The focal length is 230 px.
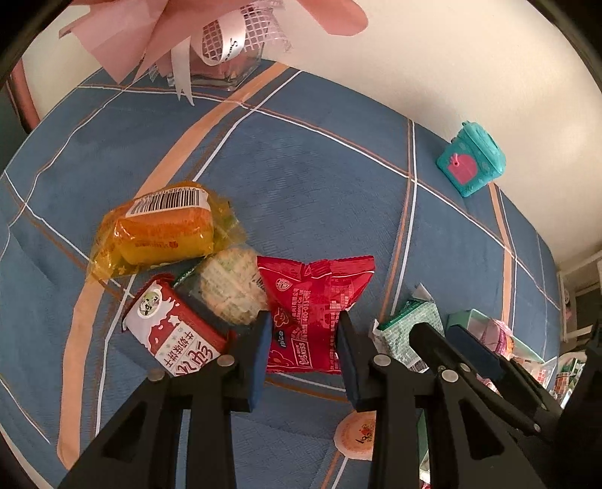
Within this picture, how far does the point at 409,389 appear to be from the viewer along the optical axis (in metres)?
0.061

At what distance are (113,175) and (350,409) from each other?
0.294 meters

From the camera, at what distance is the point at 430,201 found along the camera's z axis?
23.4 centimetres

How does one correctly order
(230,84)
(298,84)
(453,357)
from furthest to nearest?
(298,84) → (230,84) → (453,357)

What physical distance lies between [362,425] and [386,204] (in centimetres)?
19.7

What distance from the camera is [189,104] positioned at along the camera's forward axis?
0.207 meters

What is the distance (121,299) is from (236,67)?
0.299 meters

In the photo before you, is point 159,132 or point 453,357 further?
point 159,132

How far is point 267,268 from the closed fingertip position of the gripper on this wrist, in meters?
0.035

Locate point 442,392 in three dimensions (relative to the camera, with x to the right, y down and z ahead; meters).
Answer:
(0.048, 0.045, 0.057)

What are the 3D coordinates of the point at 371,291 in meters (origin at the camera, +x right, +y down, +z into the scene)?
(0.058, 0.027, 0.181)

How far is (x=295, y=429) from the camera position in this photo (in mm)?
133

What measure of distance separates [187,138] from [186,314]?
0.566ft

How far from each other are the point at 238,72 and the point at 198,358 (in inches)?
13.17

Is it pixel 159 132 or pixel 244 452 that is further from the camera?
pixel 159 132

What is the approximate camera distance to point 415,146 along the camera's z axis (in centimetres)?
27.1

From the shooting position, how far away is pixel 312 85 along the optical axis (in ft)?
0.879

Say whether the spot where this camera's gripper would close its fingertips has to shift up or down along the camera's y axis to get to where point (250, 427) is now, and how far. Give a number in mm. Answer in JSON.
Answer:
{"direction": "down", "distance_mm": 83}

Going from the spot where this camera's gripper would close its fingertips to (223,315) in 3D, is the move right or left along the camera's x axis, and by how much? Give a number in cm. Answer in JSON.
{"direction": "left", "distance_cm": 4.7}

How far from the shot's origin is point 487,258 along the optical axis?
9.26 inches

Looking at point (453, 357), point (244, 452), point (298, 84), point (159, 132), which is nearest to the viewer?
point (453, 357)

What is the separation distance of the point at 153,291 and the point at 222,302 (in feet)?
0.150

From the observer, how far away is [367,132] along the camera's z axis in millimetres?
250

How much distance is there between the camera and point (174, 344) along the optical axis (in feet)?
0.377

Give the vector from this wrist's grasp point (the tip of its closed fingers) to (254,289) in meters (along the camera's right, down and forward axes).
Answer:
(-0.028, -0.016, 0.010)

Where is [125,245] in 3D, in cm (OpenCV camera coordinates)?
(-10.7, -0.8, 11.2)

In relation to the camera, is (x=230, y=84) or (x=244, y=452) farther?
(x=230, y=84)
